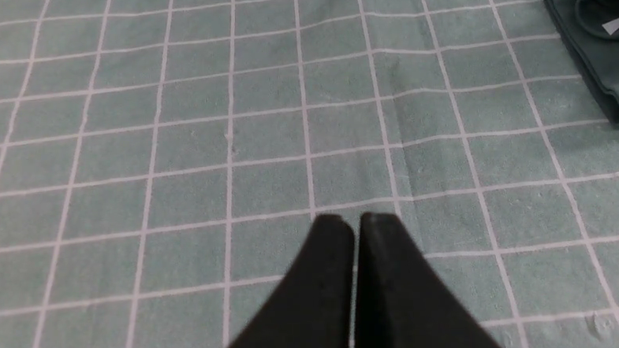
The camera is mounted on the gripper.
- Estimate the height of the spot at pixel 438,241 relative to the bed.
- 0 millimetres
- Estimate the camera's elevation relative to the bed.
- 337 millimetres
